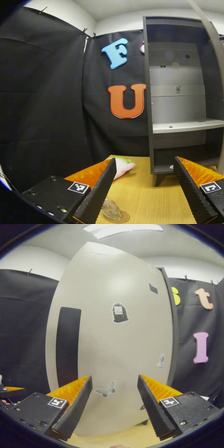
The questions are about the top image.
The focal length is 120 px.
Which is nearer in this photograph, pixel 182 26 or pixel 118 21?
pixel 182 26

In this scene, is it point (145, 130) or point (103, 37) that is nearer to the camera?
point (145, 130)

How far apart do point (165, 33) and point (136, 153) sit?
0.995 metres

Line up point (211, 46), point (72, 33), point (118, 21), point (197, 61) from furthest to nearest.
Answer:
point (118, 21) > point (72, 33) > point (197, 61) > point (211, 46)

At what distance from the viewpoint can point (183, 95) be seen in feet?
1.933

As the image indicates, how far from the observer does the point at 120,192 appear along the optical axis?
1.416 feet

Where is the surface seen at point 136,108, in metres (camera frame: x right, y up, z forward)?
(0.184, 0.033, 0.875)

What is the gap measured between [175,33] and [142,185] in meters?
0.947

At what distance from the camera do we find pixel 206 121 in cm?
40.9

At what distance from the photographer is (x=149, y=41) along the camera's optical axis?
24.12 inches

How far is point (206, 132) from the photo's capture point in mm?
512

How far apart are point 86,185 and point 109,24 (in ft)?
5.953

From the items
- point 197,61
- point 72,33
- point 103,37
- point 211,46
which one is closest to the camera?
point 211,46

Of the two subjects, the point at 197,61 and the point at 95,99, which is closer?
the point at 197,61

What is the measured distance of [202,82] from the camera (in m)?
0.539

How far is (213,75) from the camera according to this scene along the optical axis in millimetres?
400

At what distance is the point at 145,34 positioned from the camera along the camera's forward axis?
0.393 m

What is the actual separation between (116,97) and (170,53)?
548 mm

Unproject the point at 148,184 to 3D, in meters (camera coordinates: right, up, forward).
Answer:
(0.144, -0.412, 0.461)

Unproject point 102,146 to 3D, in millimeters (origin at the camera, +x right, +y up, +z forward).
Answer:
(-99, -347, 1028)

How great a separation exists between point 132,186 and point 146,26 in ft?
2.968

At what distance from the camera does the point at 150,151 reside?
1.302 feet

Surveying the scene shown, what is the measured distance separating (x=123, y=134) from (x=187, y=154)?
20.95 inches
